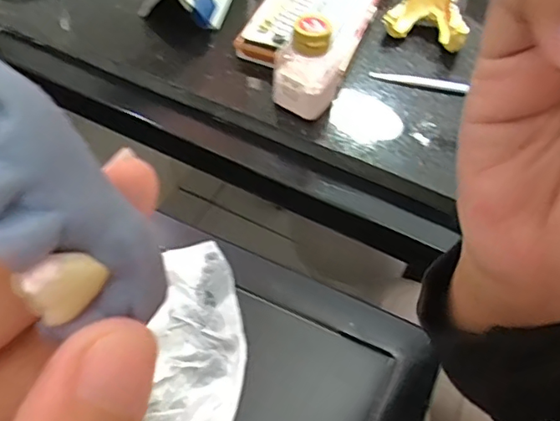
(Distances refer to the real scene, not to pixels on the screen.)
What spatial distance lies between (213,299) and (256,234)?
0.308 m

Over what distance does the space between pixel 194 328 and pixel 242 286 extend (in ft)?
0.159

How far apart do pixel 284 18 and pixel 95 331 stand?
0.424 meters

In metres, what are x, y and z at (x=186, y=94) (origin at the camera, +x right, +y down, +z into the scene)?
(-0.076, -0.095, 0.443)

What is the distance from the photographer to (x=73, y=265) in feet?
0.234

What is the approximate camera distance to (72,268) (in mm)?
71

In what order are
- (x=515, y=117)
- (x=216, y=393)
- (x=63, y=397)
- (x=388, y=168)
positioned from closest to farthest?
(x=63, y=397) < (x=515, y=117) < (x=216, y=393) < (x=388, y=168)

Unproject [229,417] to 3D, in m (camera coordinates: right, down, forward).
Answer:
(-0.032, 0.131, 0.342)

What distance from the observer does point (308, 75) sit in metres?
0.403

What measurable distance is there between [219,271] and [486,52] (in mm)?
303

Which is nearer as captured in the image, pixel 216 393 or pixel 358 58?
pixel 216 393

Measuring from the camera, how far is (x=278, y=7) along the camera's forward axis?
46.5 centimetres

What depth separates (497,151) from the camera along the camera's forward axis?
0.492 ft

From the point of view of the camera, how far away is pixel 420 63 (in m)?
0.472

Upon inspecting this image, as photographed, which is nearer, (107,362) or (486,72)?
(107,362)

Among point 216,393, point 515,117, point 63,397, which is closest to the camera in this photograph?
point 63,397

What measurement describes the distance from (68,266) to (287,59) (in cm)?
35.0

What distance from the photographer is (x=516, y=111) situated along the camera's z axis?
141mm

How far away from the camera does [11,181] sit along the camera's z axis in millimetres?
65

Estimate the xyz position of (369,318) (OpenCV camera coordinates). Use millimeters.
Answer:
(68, 81, 400)

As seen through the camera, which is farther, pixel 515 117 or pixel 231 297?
pixel 231 297

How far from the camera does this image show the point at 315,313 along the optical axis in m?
0.404
